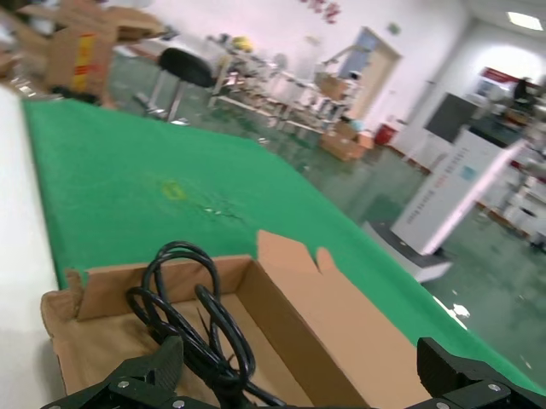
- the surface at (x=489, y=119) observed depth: 213 cm
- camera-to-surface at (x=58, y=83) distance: 143 cm
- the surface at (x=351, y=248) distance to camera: 65 cm
